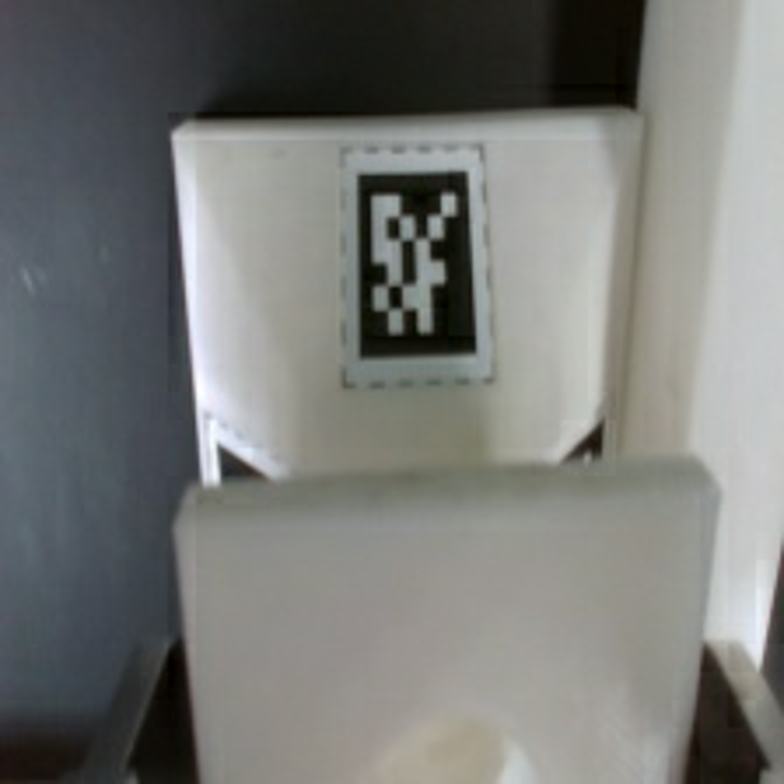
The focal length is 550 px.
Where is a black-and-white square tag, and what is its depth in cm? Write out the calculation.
Position in the image: (418, 295)
Edges: (348, 269), (485, 262)
Size in pixels = √((485 - 348)² + (269 - 262)²) = 137 px
Actual size ≈ 2.6 cm
Depth = focal length × actual size / size in pixels = 550 × 2.6 / 137 = 10.4 cm
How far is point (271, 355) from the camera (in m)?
0.106
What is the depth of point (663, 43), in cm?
9.6
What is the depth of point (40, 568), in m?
0.121
